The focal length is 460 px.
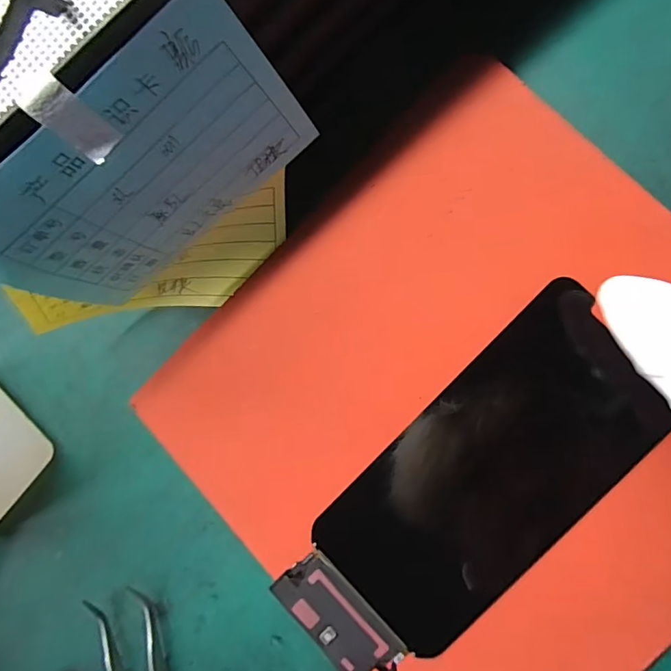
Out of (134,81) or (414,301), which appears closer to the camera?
(134,81)

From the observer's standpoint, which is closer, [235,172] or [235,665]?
[235,172]

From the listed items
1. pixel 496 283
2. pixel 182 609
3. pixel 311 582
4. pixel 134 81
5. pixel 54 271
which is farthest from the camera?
pixel 182 609

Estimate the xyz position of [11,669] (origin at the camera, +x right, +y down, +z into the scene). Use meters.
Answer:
(-0.138, 0.144, 0.238)

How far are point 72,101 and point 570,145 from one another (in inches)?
6.14

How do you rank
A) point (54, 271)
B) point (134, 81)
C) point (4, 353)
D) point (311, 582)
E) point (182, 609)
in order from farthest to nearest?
1. point (4, 353)
2. point (182, 609)
3. point (311, 582)
4. point (54, 271)
5. point (134, 81)

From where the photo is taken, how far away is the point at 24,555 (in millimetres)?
236

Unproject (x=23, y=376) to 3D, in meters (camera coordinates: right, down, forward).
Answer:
(-0.138, 0.016, 0.234)

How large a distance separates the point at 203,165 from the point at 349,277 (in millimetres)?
69

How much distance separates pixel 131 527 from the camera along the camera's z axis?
8.71 inches

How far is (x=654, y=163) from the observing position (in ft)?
0.504

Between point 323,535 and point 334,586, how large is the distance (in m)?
0.019

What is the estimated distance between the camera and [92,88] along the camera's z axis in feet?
0.364

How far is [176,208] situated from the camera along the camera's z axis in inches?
5.99

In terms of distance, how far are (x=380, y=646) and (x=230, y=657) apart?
2.59 inches

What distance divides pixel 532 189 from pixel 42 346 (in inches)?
8.72

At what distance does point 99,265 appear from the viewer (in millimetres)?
153

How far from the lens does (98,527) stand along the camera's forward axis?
0.226 metres

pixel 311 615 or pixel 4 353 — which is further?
pixel 4 353

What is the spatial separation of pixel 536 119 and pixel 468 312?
0.079 metres

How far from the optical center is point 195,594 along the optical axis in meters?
0.213

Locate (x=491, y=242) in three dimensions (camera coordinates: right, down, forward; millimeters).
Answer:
(61, -37, 169)

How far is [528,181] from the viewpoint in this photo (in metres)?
0.162
